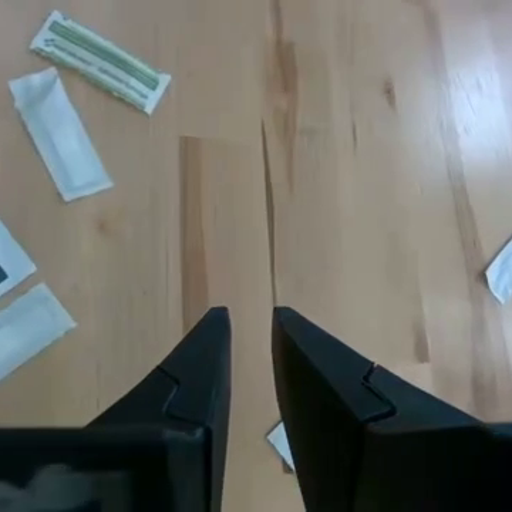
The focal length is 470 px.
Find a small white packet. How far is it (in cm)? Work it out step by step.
Location: (53, 121)
Opposite edges: (29, 75), (88, 193)
Size in the image = √((88 − 29)² + (193 − 75)²) = 132 px
True size ≈ 5.9 cm
Depth = focal length × true size ÷ size in the image = 470 × 5.9 ÷ 132 = 21.0 cm
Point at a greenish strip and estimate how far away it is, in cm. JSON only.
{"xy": [81, 40], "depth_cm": 21.4}
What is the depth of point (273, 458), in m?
0.200
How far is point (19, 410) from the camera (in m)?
0.173
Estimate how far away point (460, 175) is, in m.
0.273
